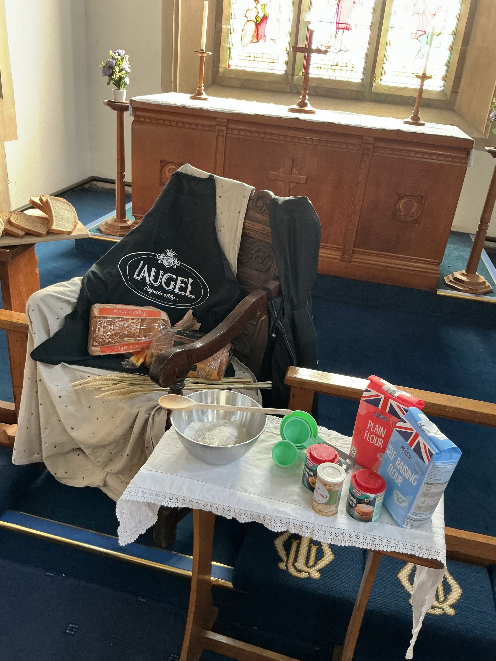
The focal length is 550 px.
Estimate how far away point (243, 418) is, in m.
1.25
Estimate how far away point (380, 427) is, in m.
1.24
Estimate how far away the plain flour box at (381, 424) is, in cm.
127.6
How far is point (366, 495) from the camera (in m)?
1.13
